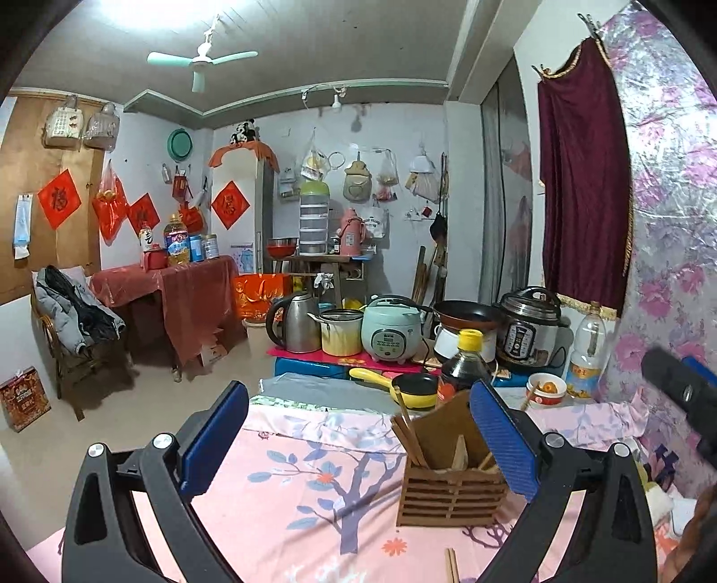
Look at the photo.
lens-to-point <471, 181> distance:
1.95 metres
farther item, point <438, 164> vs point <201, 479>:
point <438, 164>
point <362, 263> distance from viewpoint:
2.15 metres
